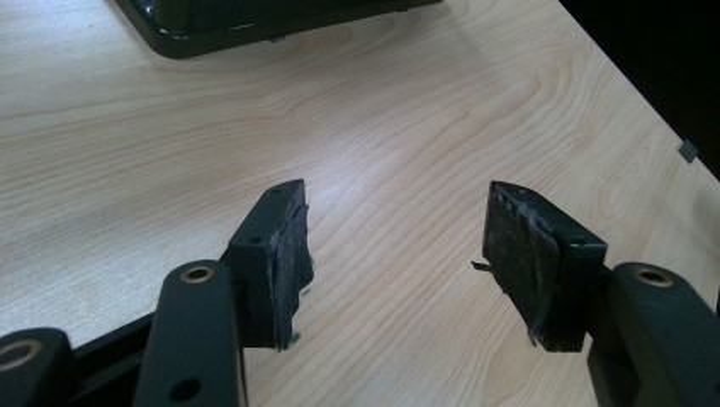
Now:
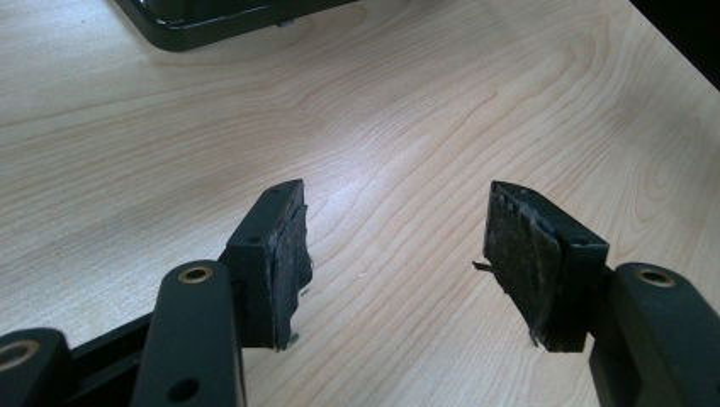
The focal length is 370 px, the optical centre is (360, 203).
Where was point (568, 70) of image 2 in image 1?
[533, 96]
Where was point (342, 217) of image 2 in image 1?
[322, 217]
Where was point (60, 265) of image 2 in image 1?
[61, 246]
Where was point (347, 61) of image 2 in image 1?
[332, 77]
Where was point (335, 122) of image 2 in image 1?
[319, 131]
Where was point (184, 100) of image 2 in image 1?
[181, 104]
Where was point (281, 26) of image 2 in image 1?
[273, 41]
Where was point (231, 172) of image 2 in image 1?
[223, 170]
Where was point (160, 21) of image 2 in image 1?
[162, 30]
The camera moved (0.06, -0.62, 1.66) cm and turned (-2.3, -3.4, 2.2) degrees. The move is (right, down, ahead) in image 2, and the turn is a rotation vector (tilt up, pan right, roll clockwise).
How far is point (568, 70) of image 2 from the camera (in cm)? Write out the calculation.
Match in image 1: (533, 96)
Lens distortion: small
With the camera's turn undone = (533, 96) rotated by (2.3, 3.4, -2.2) degrees = (558, 69)
Parallax in x = 558 − 568 = -10 px
Pixels from centre = 558 − 360 = 198 px
Depth = (focal length × move right − pixels from centre × move ahead) / parallax = (370 × 0.06 − 198 × 1.66) / (-10) = (22.2 − 328.68) / (-10) = -306.48 / (-10) = 30.6 cm
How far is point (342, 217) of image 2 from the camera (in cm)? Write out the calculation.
Match in image 1: (322, 217)
Lens distortion: small
With the camera's turn undone = (322, 217) rotated by (2.3, 3.4, -2.2) degrees = (344, 203)
Parallax in y = 203 − 217 = -14 px
Pixels from centre = 203 − 203 = 0 px
Depth = (focal length × move down − pixels from centre × move ahead) / parallax = (370 × (-0.62) − 0 × 1.66) / (-14) = (-229.4 − 0) / (-14) = -229.4 / (-14) = 16.4 cm
